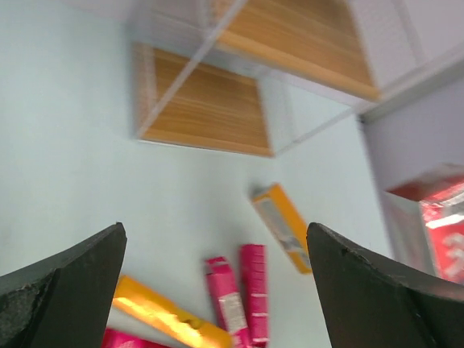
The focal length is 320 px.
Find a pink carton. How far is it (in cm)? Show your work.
Location: (224, 291)
Opposite edges: (218, 320), (243, 315)
Span in pixels = sqrt((243 - 218)^2 + (320 - 315)^2) = 25 px
Real span: about 3.9 cm
Distance = focal length * real span / span in pixels = 320 * 3.9 / 25 = 49.9 cm
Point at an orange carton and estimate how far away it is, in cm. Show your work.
Location: (274, 206)
Opposite edges: (276, 238), (303, 220)
Span in pixels = sqrt((303 - 276)^2 + (238 - 220)^2) = 32 px
Real span: about 6.2 cm
Distance = focal length * real span / span in pixels = 320 * 6.2 / 32 = 62.0 cm
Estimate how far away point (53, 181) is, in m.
0.429
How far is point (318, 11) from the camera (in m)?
0.459
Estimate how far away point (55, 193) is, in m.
0.426
